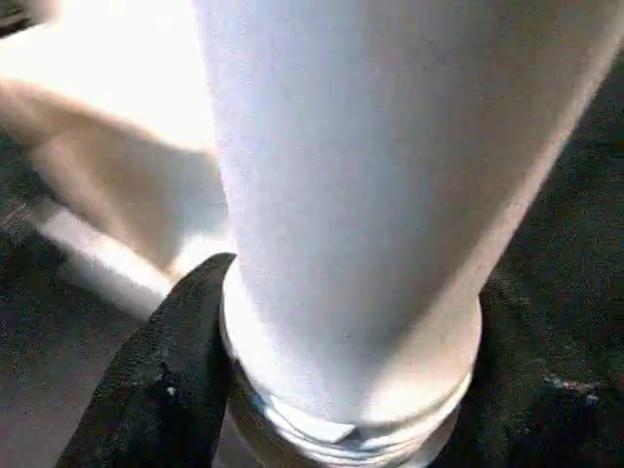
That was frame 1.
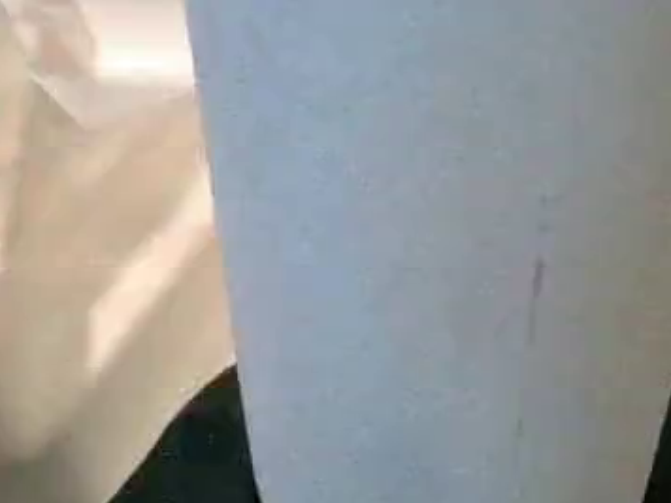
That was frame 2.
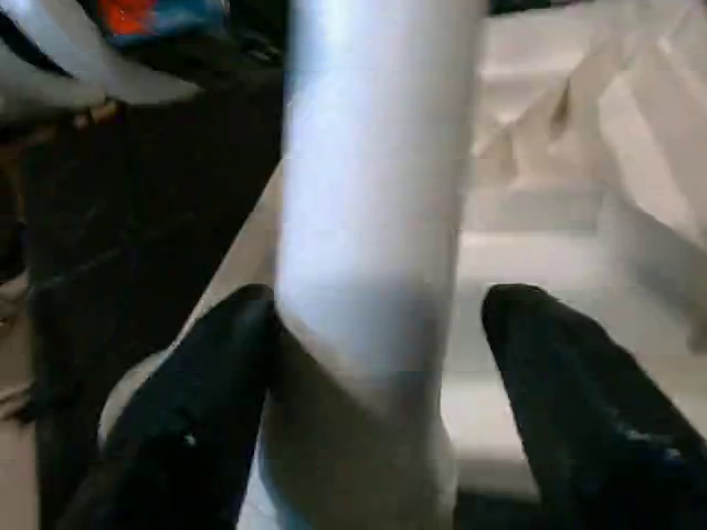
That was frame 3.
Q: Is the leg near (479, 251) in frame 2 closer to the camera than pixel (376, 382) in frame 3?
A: yes
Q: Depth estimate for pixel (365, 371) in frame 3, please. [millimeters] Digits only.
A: 82
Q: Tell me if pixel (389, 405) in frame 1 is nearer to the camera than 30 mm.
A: no
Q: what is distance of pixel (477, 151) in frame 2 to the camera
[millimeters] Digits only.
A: 47
